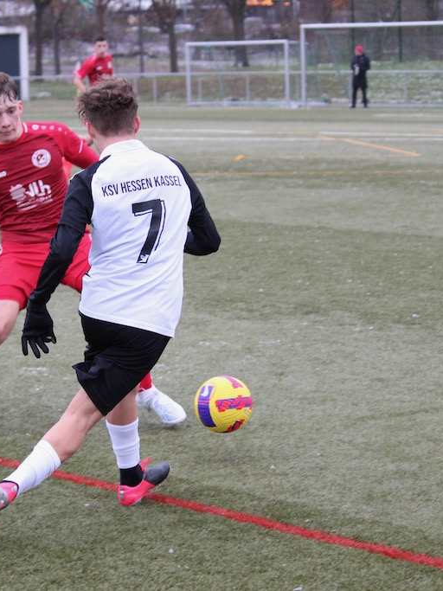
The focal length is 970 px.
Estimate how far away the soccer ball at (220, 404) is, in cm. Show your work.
Edges: (194, 404), (253, 404)
Actual size ≈ 28.4 cm
Size in pixels = 253 − 194 = 59 px
Depth = focal length × actual size ÷ size in pixels = 970 × 28.4 ÷ 59 = 466.9 cm
